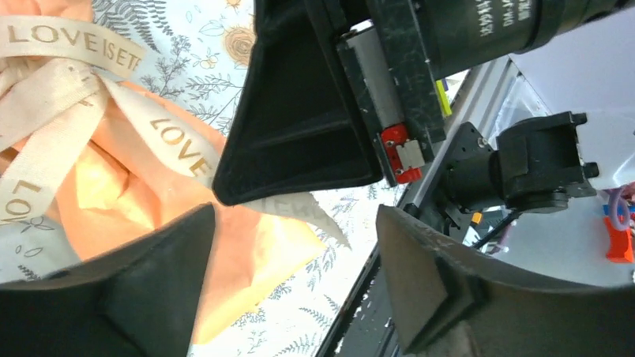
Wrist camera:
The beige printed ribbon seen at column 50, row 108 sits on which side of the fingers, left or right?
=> left
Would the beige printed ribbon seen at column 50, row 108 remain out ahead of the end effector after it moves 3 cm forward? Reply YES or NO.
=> YES
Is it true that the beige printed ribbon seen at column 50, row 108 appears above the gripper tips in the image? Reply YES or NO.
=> YES
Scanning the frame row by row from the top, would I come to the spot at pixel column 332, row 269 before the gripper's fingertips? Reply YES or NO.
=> NO
